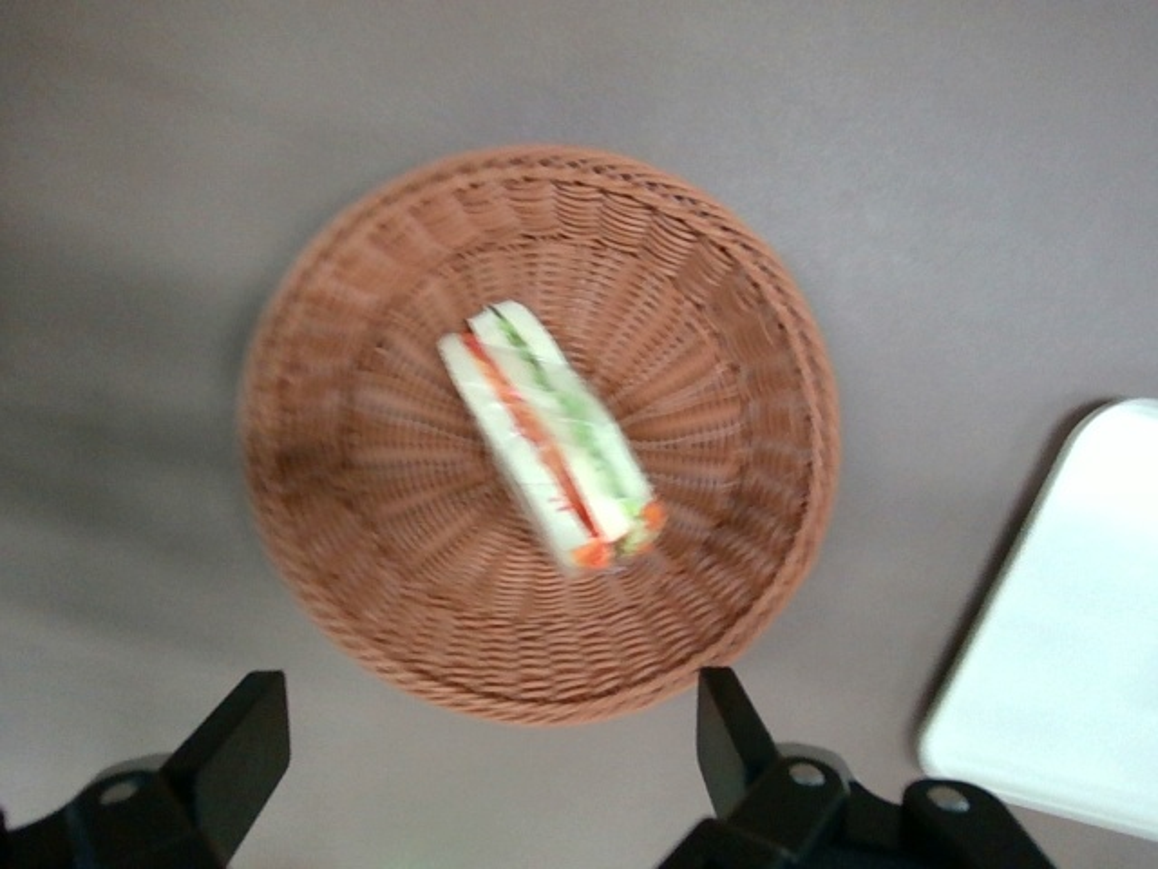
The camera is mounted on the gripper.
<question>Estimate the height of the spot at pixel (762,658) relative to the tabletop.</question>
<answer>0.0 inches.</answer>
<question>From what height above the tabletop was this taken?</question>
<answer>15.0 inches.</answer>
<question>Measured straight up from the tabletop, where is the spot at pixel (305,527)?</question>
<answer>1.6 inches.</answer>
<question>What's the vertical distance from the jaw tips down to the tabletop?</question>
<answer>9.4 inches.</answer>
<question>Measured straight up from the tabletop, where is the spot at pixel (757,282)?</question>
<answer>2.1 inches.</answer>
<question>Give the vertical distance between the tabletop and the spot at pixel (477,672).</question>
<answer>1.6 inches.</answer>
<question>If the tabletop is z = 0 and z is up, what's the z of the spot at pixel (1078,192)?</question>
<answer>0.0 inches.</answer>
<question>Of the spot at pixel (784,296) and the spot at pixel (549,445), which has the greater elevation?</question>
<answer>The spot at pixel (549,445).</answer>
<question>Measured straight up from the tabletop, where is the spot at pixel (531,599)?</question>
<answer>0.6 inches.</answer>
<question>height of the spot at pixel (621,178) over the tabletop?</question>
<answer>1.9 inches.</answer>
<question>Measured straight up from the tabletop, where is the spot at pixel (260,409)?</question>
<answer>2.0 inches.</answer>
